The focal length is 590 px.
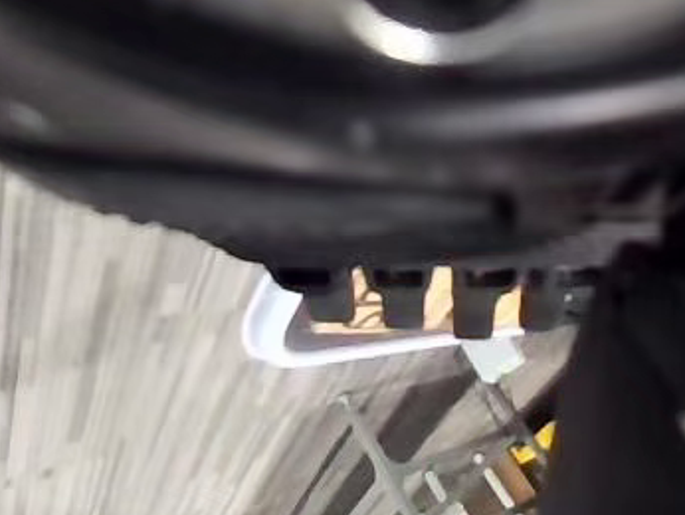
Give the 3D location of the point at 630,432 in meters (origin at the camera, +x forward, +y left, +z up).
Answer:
(0.053, -0.028, -0.017)

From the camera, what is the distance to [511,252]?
0.249 ft

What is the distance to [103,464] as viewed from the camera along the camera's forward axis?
1.794 metres

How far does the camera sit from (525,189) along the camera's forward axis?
5.8cm

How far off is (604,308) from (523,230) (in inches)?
0.53

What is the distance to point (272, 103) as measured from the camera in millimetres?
56

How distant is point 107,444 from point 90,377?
1.208 feet

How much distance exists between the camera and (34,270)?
1.159 meters

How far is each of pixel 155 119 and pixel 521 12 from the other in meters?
0.032

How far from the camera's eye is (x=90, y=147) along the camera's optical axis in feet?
0.189

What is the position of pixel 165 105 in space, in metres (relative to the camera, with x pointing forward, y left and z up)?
(0.056, 0.014, 0.012)

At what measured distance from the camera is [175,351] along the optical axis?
1551 millimetres

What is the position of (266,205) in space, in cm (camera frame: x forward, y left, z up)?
(6.5, 0.7, 0.5)

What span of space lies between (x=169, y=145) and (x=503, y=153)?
0.030 m

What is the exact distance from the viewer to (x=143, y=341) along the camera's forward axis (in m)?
1.454

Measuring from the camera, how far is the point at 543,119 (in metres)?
0.052

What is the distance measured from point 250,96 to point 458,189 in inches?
0.79
